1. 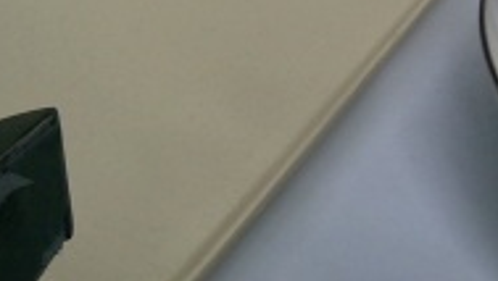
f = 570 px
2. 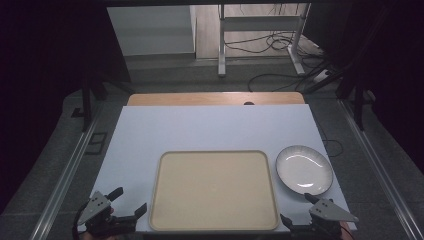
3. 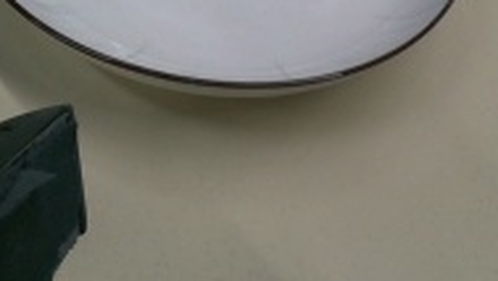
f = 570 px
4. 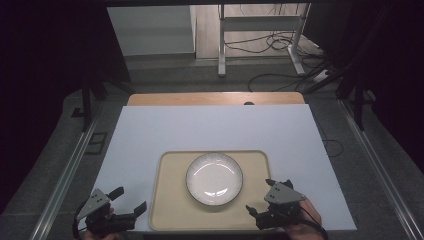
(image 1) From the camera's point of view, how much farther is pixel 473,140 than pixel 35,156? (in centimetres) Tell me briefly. My estimate is 10 cm.
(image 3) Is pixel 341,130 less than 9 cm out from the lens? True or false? False
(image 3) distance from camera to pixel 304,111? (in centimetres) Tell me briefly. 20 cm, roughly.
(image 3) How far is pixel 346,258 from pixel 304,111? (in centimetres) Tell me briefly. roughly 5 cm
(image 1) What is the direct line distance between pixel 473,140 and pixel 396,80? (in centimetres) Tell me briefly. About 3 cm.
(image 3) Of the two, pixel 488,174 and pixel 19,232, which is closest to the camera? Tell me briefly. Pixel 19,232 sits closer.
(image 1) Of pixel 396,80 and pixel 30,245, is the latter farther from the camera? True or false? False
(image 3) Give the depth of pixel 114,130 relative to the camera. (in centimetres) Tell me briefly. Close to 19 cm.
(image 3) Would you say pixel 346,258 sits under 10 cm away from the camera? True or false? False
